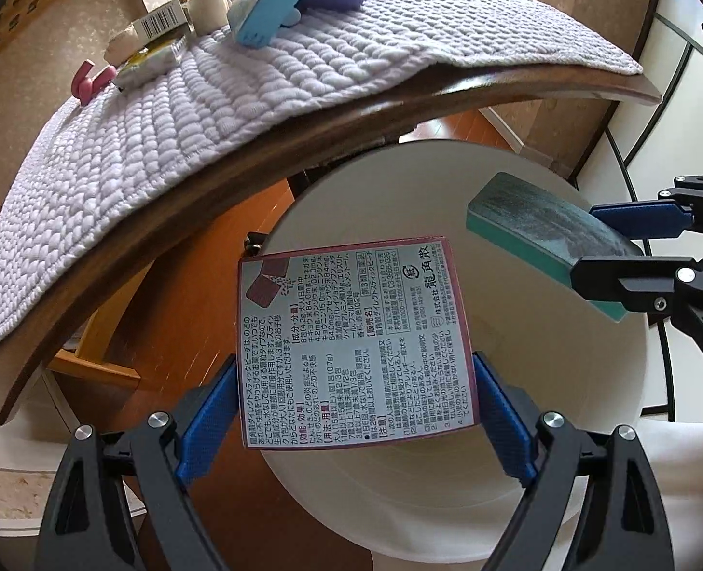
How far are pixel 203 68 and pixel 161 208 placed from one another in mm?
107

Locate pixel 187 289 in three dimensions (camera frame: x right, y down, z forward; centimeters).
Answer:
(-64.5, 1.5, 104.2)

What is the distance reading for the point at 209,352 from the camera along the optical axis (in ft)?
3.106

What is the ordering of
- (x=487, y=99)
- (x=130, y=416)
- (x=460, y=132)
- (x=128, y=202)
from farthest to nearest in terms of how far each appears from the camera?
1. (x=460, y=132)
2. (x=130, y=416)
3. (x=487, y=99)
4. (x=128, y=202)

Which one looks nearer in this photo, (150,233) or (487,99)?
(150,233)

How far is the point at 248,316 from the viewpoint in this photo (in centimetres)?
11.7

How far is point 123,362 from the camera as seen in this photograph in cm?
95.8

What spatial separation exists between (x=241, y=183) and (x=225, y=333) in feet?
3.208

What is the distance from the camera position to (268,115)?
0.091m

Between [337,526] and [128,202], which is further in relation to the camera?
[337,526]

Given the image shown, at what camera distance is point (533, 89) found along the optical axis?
4.27 inches

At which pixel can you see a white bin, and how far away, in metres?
(453,171), 0.190 metres

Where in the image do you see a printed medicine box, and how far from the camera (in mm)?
(352, 340), 113 mm

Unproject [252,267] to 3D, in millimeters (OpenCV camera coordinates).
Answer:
(-42, -8, 122)

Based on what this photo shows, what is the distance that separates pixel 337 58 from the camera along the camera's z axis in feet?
0.342

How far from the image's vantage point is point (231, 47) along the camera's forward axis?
0.129 metres

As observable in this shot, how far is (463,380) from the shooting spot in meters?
0.104

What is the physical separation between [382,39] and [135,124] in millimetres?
136

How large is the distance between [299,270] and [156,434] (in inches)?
3.25
